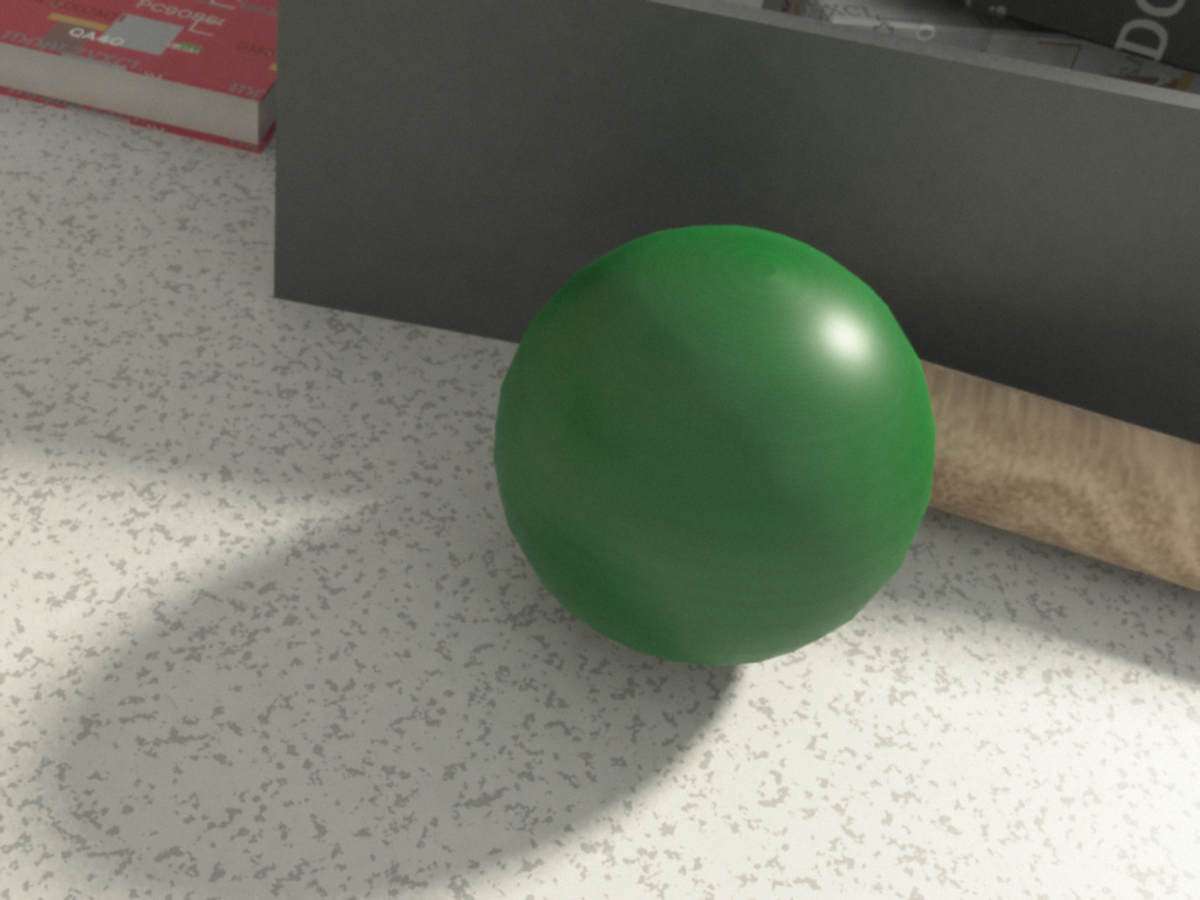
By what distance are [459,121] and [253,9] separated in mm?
111

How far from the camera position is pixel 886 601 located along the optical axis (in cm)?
25.1

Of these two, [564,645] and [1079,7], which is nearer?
[564,645]

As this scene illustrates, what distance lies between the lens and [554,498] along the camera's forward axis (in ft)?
0.66

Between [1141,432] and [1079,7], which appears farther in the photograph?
[1079,7]

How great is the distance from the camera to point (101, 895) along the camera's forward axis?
0.19 meters

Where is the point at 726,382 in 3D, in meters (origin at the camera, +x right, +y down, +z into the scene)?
(0.017, -0.009, 0.190)

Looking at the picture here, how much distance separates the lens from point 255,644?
0.22 meters

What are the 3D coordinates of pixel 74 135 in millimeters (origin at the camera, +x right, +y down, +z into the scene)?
(-114, -68, 314)

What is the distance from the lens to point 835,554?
0.644 ft

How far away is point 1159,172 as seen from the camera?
9.80 inches

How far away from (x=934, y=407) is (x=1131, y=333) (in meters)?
0.05

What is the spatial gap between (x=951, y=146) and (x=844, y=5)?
94 millimetres

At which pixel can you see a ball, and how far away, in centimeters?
(714,445), 18.9 centimeters

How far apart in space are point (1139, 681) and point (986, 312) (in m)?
0.07

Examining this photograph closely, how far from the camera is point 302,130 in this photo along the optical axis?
259 millimetres

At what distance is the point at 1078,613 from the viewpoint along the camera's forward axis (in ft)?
0.84

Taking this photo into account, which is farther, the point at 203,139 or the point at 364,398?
the point at 203,139
